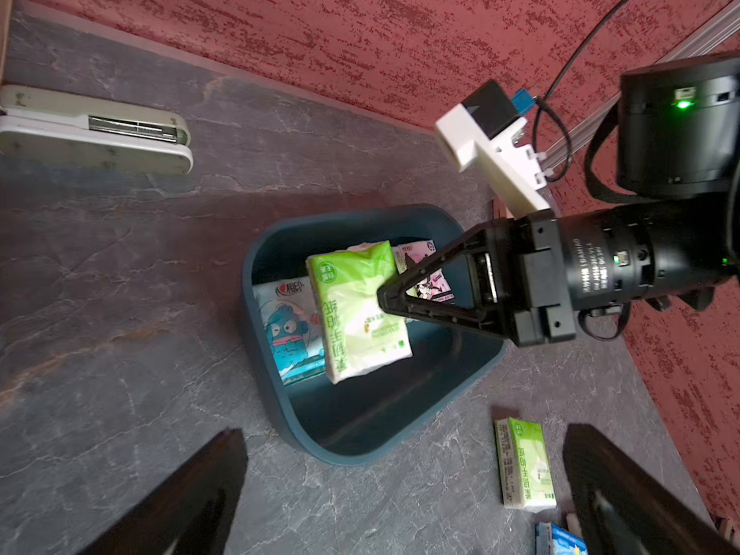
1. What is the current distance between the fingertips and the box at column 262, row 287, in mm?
Distance is 188 millimetres.
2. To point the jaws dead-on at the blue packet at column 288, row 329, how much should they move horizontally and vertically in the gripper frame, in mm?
The sideways and vertical offset from the gripper's axis to the blue packet at column 288, row 329 is 85 millimetres left and 69 millimetres down.
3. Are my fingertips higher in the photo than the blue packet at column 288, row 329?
No.
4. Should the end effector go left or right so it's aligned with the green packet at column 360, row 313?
That's left.
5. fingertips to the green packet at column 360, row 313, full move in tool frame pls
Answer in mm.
In the end effector's own frame, reaching the green packet at column 360, row 313 takes a move of 33 millimetres left, 59 millimetres down and 137 millimetres forward.
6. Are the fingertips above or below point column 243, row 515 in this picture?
In the picture, the fingertips are above point column 243, row 515.
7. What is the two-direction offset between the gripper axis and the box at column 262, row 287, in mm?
In the tool frame, pointing the fingers straight at the box at column 262, row 287 calls for a shift of 105 millimetres left and 46 millimetres down.
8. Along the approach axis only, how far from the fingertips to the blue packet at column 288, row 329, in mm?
132 millimetres or so.
